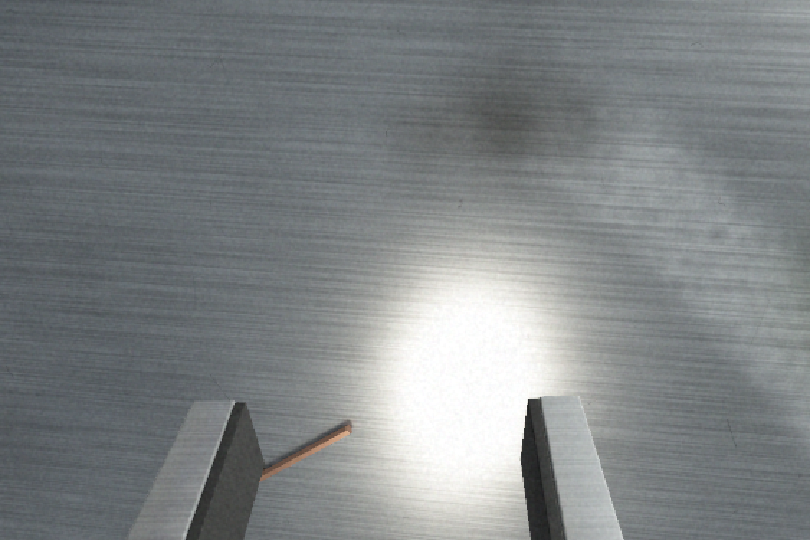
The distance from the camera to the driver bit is 26 cm.
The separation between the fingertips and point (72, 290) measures 19 cm.
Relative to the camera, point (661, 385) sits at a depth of 23 cm.
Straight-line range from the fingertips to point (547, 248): 11 cm.
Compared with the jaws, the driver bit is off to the left.
